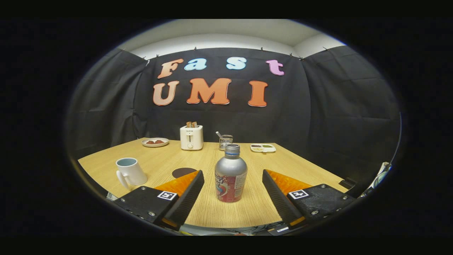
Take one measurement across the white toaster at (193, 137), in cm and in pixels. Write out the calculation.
True span ≈ 13.2 cm
Edges: (180, 138), (203, 137)
Apparent span = √((203 - 180)² + (138 - 137)²) = 23 px
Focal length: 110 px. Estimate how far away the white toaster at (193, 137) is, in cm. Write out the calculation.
Depth = focal length × true span / apparent span = 110 × 13.2 / 23 = 63.1 cm
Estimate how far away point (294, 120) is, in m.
0.863
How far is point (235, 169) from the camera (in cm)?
20.2
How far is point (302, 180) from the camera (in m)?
0.289
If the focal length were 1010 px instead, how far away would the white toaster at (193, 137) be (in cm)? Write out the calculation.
Depth = focal length × true span / apparent span = 1010 × 13.2 / 23 = 579.7 cm
